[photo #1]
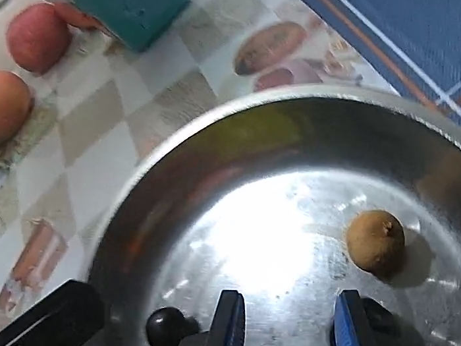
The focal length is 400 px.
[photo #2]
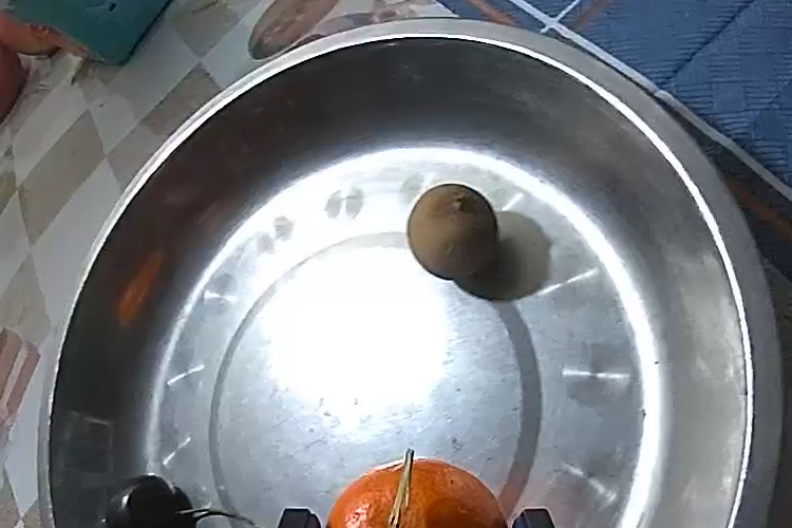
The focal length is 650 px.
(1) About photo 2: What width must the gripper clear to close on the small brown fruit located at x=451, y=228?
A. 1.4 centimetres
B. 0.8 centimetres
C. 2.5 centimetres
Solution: C
